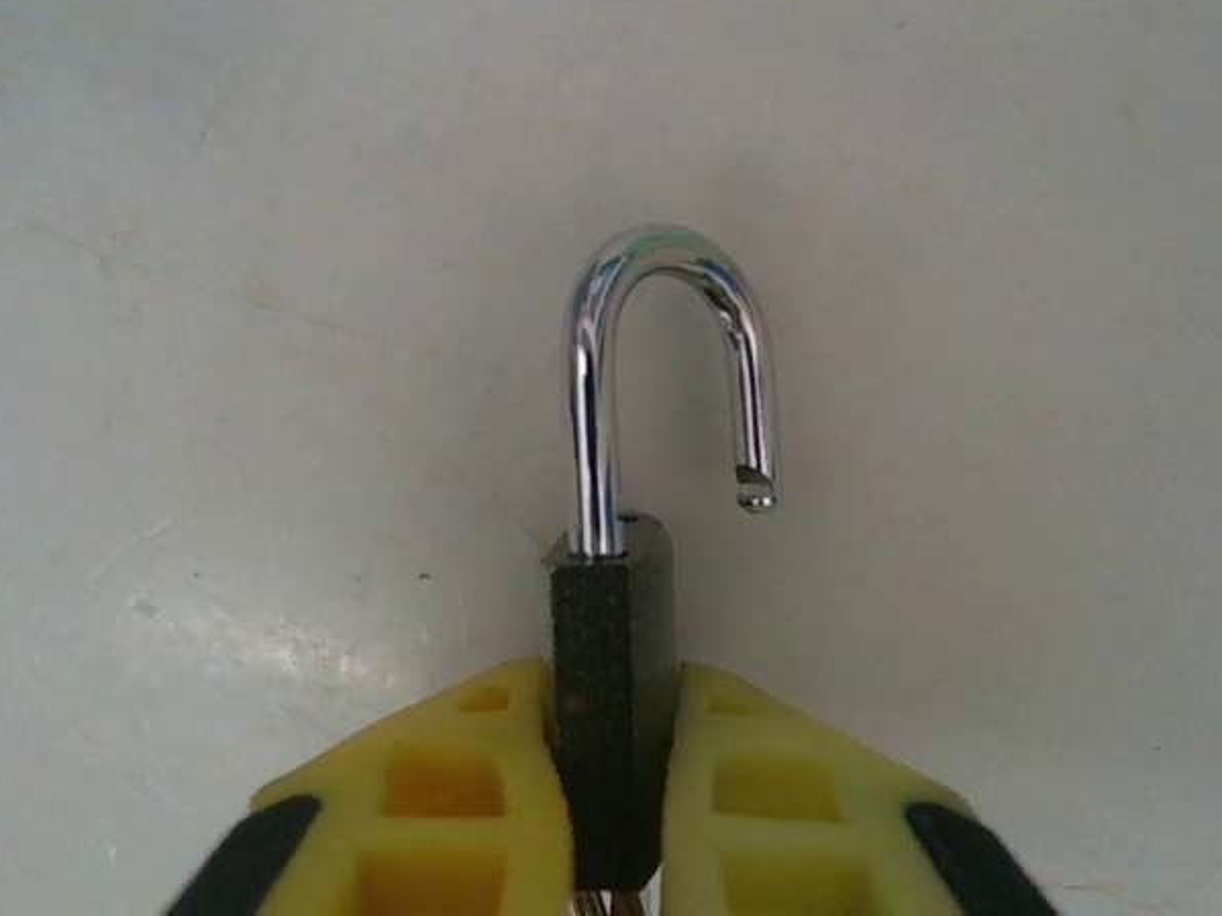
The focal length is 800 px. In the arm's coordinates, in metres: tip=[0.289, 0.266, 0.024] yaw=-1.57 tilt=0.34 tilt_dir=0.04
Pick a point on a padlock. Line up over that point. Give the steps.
Padlock: at (613, 680)
Where the gripper would land: (613, 713)
Offset right in the picture: about 0.000 m
Offset up in the picture: about 0.013 m
Picture right, in the arm's axes = (cos(yaw), sin(yaw)) = (cos(-1.57), sin(-1.57)) = (0.001, -1.000)
Picture up, in the arm's axes = (-sin(yaw), cos(yaw)) = (1.000, 0.001)
Move = offset right * picture right + offset up * picture up = 0.000 * (0.001, -1.000) + 0.013 * (1.000, 0.001) = (0.013, 0.000) m
New position = tip + move = (0.289, 0.266) + (0.013, 0.000) = (0.302, 0.266) m
Distance to move = sqrt(0.013^2 + 0.000^2) = 0.013 m
Lined up before the move (within 0.02 m)? 0.013 < 0.02, so yes
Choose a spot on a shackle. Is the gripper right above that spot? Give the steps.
Shackle: at (659, 249)
Where the gripper would land: (613, 713)
Offset right in the picture: about 0.004 m
Offset up in the picture: about 0.053 m
Picture right, in the arm's axes = (cos(yaw), sin(yaw)) = (cos(-1.57), sin(-1.57)) = (0.001, -1.000)
Picture up, in the arm's axes = (-sin(yaw), cos(yaw)) = (1.000, 0.001)
Move = offset right * picture right + offset up * picture up = 0.004 * (0.001, -1.000) + 0.053 * (1.000, 0.001) = (0.053, -0.004) m
New position = tip + move = (0.289, 0.266) + (0.053, -0.004) = (0.342, 0.262) m
Distance to move = sqrt(0.053^2 + (-0.004)^2) = 0.053 m
Lined up (within 0.02 m)? 0.053 >= 0.02, so no
